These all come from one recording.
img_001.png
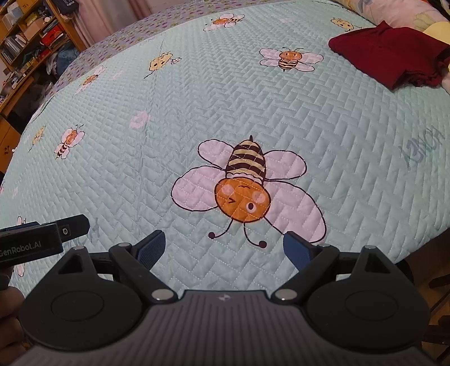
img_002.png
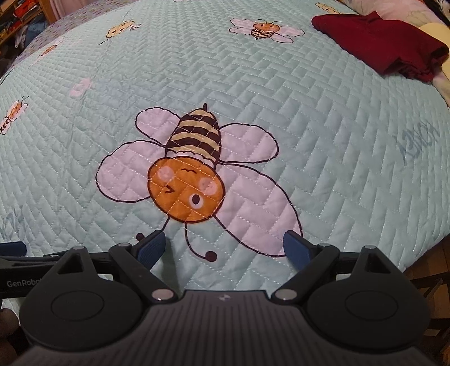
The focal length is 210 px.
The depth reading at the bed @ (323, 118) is 0.196 meters.
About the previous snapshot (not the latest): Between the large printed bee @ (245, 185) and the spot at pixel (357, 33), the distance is 0.484 meters.
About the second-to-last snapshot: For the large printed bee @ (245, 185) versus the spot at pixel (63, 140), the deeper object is the spot at pixel (63, 140).
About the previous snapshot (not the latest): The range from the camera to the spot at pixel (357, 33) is 0.341 meters.
